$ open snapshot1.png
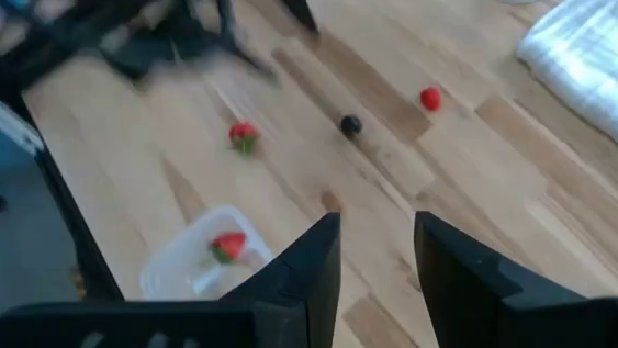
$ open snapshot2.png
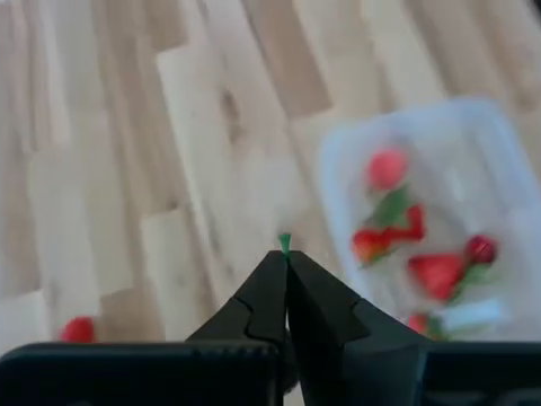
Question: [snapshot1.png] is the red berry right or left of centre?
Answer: right

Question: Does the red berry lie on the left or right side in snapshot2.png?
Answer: right

